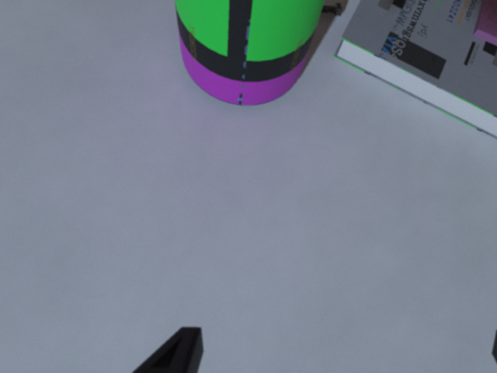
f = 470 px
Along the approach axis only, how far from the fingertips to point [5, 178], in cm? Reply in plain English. In the gripper's forward direction, the gap from the tips to point [5, 178] measures 13.6 cm.
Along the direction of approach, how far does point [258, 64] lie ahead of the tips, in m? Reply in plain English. In the pointing direction, the distance still to close between the jaws and point [258, 64] is 0.150 m.
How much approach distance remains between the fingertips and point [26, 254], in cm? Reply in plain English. For the fingertips to be even with point [26, 254], the arm must advance 11.3 cm.
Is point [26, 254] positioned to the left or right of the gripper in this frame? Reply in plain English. The side of the gripper that point [26, 254] is on is the left.
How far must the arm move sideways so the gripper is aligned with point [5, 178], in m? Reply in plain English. The side offset from the fingertips to point [5, 178] works out to 0.164 m to the left.
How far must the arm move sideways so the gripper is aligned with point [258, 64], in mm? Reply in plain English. With respect to the gripper tips, the lateral displacement of point [258, 64] is 33 mm to the left.
